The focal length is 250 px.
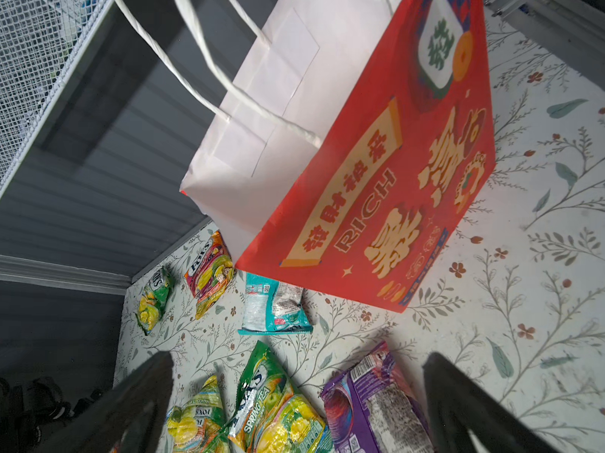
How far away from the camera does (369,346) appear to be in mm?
345

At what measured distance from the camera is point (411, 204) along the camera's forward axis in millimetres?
203

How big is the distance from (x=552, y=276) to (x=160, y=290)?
702 mm

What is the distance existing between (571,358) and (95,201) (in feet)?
2.623

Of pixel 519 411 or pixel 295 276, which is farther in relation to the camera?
pixel 519 411

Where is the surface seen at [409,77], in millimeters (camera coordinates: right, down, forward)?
(59, -77, 139)

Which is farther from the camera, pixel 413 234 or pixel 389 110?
pixel 413 234

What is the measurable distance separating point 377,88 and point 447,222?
0.698 ft

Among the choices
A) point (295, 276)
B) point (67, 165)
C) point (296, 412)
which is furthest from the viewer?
point (67, 165)

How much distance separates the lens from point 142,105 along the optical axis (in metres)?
0.421

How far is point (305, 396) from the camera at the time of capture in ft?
1.240

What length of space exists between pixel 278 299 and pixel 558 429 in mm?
321

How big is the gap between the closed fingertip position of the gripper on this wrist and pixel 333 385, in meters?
0.288

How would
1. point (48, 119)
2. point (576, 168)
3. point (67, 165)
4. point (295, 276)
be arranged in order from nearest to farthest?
point (295, 276)
point (576, 168)
point (48, 119)
point (67, 165)

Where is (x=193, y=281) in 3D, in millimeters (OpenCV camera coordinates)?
(-242, 114, 564)

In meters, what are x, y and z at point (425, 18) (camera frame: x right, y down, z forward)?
(0.066, -0.103, 0.134)

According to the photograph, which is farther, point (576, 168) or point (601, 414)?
point (576, 168)

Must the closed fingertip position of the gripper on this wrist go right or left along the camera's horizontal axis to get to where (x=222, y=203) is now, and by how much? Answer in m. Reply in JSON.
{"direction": "left", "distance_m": 0.070}

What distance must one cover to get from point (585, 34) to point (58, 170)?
839 millimetres

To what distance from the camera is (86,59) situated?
35.3 cm

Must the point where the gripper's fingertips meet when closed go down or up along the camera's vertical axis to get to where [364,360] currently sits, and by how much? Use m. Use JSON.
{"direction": "down", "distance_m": 0.101}

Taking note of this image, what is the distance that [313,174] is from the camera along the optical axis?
12.8 centimetres

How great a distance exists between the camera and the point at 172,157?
0.517 meters

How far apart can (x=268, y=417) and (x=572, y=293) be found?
0.379 m

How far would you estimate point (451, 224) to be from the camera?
303mm

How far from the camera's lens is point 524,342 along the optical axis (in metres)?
0.259

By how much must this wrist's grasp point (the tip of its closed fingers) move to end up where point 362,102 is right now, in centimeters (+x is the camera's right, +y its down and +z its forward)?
(3.0, -10.7, 3.0)
